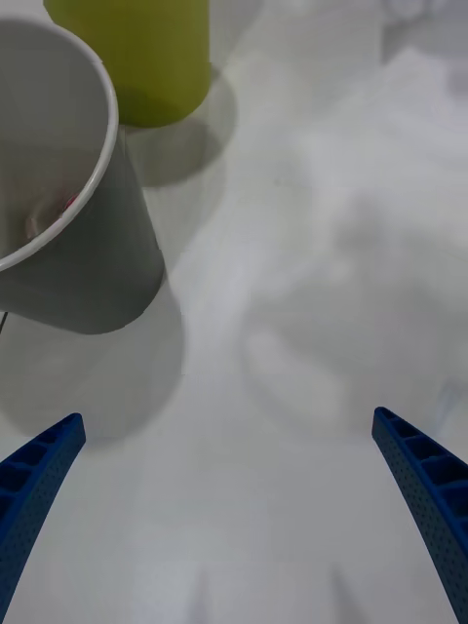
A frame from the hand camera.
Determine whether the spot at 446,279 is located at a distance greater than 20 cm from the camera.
yes

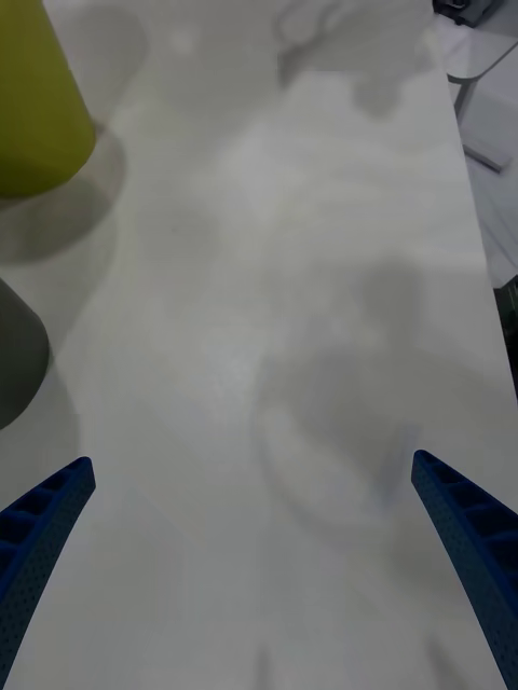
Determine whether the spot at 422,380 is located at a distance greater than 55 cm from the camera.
no

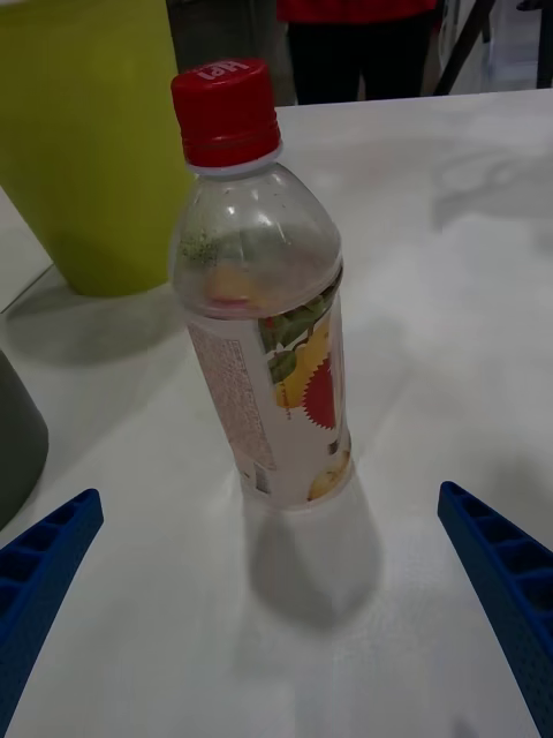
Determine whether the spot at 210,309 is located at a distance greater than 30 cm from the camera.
no

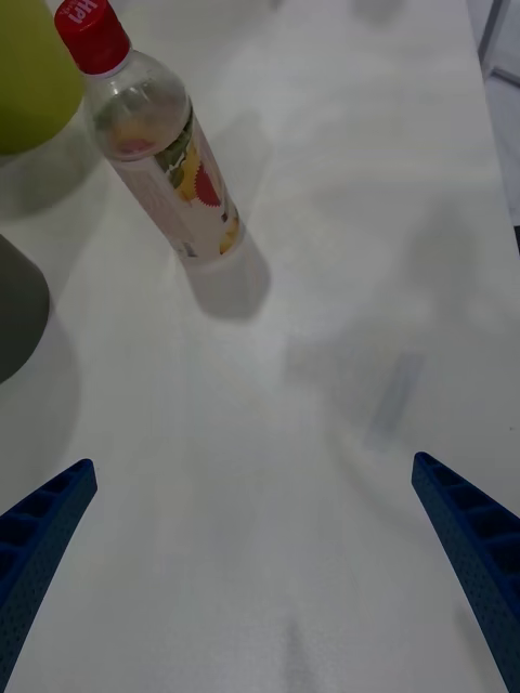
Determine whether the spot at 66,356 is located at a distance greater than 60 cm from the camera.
no

